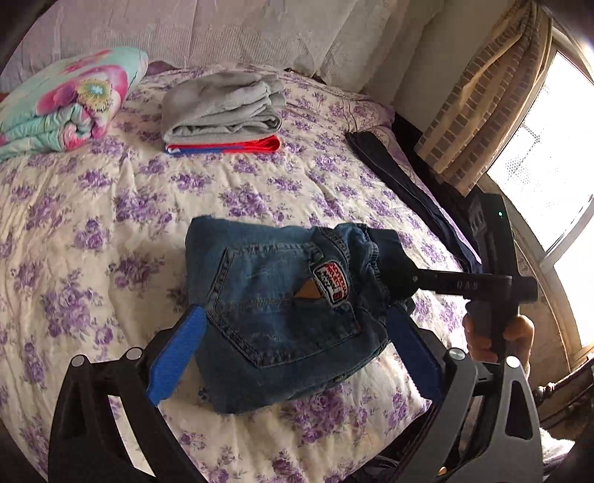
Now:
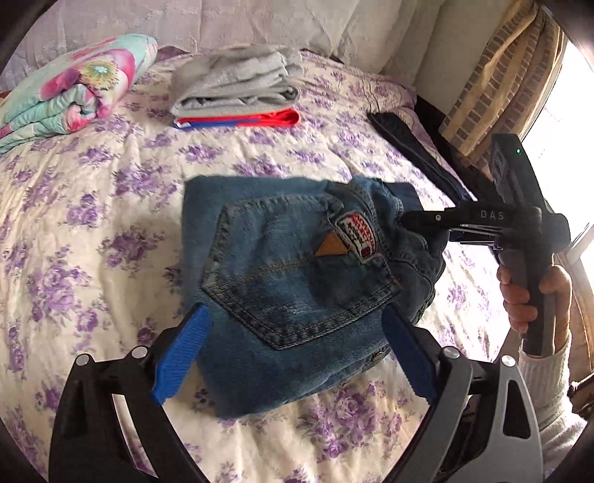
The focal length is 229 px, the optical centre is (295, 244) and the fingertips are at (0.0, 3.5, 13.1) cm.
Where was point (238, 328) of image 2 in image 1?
[228, 347]
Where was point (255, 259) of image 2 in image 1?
[247, 294]
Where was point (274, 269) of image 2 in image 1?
[261, 303]
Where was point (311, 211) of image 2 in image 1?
[295, 259]
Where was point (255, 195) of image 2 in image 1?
[251, 241]
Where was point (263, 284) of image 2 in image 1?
[251, 313]
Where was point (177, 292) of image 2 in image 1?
[179, 311]
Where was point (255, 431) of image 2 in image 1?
[247, 420]
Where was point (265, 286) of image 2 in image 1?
[253, 316]
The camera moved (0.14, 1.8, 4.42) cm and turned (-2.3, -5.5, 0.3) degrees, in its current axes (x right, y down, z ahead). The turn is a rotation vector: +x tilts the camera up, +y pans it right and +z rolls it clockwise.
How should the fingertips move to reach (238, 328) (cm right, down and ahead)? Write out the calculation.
In image 1: (228, 347)
Lens distortion: too large to triangulate
Depth by eye ≈ 12.8 cm
Right of the camera ≈ -3.4 cm
Down from the camera ≈ 5.1 cm
Offset = (right, down, depth) − fingertips = (-3.4, 5.1, 12.8) − (0.0, 3.5, 13.1) = (-3.4, 1.6, -0.3) cm
Would the fingertips close on that exact spot? maybe
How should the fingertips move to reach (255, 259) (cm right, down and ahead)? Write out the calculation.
In image 1: (247, 294)
Lens distortion: too large to triangulate
Depth by eye ≈ 15.5 cm
Right of the camera = (x − centre x) × depth / focal length = (255 − 295) × 15.5 / 229 = -2.7 cm
Down from the camera = (y − centre y) × depth / focal length = (259 − 244) × 15.5 / 229 = 1.0 cm
Offset = (right, down, depth) − fingertips = (-2.7, 1.0, 15.5) − (0.0, 3.5, 13.1) = (-2.7, -2.5, 2.4) cm
Would the fingertips close on that exact spot? no
